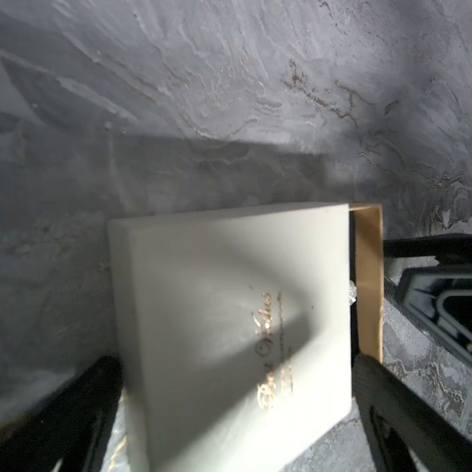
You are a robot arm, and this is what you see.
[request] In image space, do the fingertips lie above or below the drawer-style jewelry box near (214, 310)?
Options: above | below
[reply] below
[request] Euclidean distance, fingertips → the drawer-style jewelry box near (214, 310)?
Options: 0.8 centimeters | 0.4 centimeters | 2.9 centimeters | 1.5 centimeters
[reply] 2.9 centimeters
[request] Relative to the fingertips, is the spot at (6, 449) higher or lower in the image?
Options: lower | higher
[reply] lower
